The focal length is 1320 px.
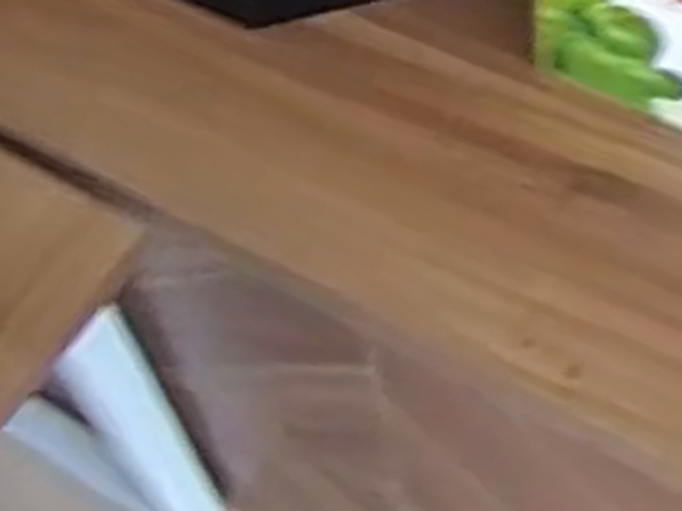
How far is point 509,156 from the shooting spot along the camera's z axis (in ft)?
3.099

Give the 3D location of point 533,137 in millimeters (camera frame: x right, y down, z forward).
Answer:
(137, -84, 931)

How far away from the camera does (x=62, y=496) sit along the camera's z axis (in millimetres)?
1478

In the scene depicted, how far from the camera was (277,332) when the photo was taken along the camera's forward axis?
1.080 metres

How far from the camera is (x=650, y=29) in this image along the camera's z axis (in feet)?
2.758

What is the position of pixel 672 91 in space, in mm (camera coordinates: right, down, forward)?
(222, -110, 872)

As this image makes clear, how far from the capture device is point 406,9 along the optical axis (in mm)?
950

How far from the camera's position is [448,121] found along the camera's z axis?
0.943 m

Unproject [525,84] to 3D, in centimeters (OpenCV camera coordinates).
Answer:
(12.9, -12.0, 91.6)

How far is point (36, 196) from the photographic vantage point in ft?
2.940

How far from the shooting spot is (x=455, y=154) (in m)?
0.953

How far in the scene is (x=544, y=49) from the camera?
88.9 centimetres
